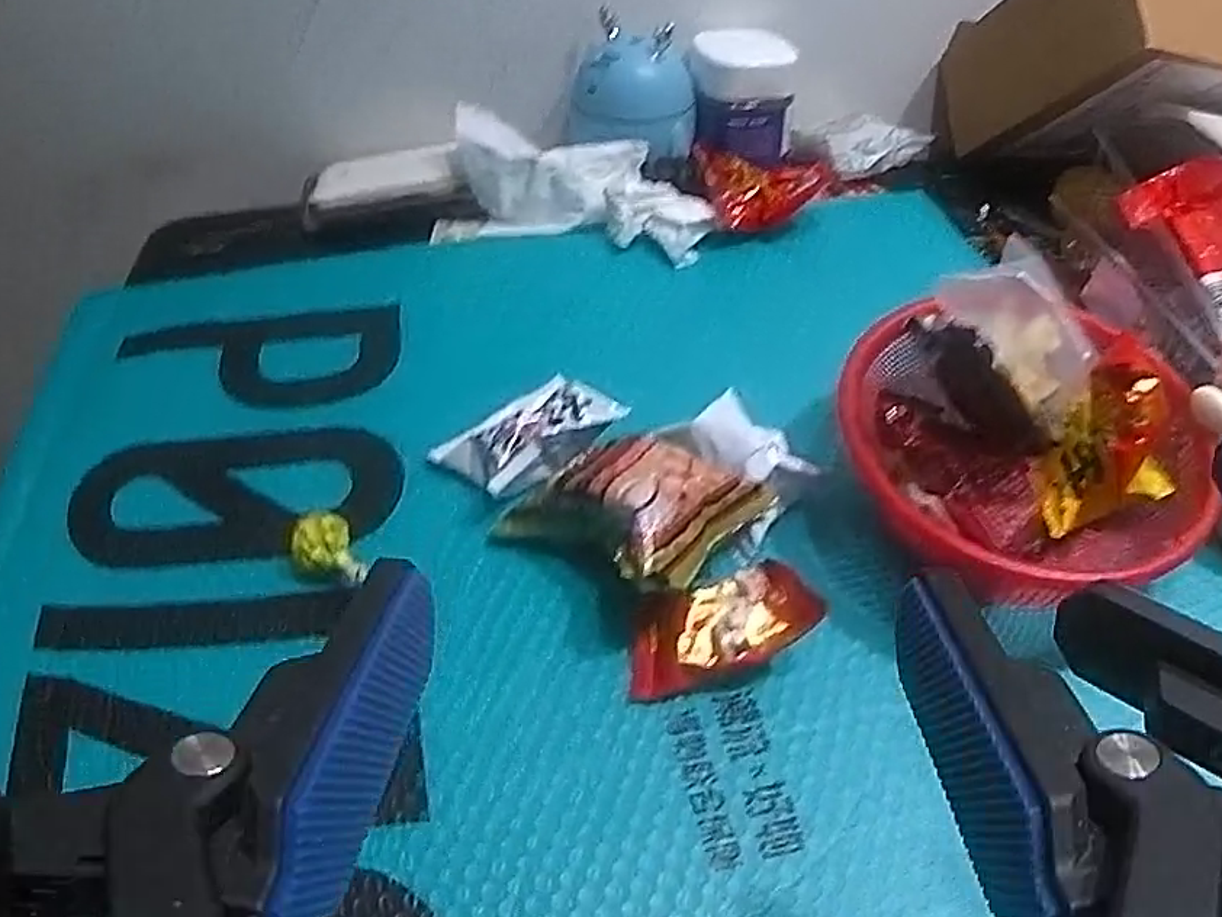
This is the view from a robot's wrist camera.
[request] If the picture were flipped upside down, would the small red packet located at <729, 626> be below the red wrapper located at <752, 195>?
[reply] no
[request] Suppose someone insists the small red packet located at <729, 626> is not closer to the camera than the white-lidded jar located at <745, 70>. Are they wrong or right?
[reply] wrong
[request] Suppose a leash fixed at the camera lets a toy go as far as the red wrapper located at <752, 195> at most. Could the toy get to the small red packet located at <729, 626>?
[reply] yes
